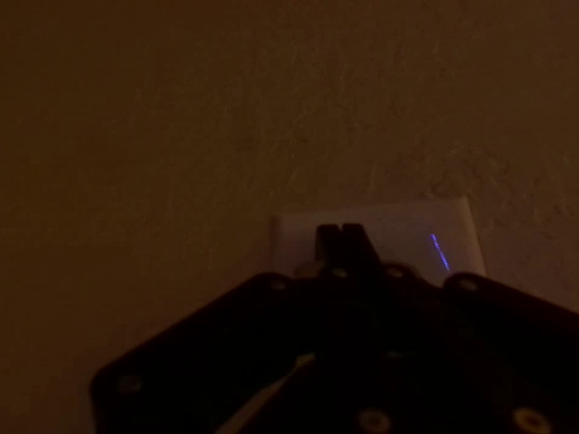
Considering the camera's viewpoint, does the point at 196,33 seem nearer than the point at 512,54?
No

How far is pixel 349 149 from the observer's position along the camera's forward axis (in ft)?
0.690

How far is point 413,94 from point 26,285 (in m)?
0.210

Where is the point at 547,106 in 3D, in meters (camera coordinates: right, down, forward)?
(0.112, -0.048, 0.201)

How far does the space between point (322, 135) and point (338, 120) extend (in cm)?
1.1

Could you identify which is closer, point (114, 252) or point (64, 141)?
point (114, 252)

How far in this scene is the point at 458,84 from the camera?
0.709ft

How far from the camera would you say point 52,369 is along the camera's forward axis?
0.187m

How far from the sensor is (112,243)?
0.212 metres

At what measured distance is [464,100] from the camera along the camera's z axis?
211 millimetres

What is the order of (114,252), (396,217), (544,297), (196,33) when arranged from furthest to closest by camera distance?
(196,33) > (114,252) > (396,217) > (544,297)

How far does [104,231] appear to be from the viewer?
216 millimetres

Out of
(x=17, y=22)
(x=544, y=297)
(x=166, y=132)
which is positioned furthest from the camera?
(x=17, y=22)

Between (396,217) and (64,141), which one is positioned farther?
(64,141)

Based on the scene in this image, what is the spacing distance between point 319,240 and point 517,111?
0.375 feet

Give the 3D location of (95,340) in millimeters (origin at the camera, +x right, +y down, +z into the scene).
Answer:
(-85, 55, 190)

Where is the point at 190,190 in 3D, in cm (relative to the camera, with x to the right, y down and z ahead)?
(-4.9, -1.3, 21.7)

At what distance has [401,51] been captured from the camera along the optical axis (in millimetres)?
233

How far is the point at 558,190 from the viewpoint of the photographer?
183 mm

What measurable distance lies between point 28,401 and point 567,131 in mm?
256

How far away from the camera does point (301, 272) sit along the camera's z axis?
17.9cm

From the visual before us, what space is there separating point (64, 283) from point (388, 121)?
173 mm

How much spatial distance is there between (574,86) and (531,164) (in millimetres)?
46
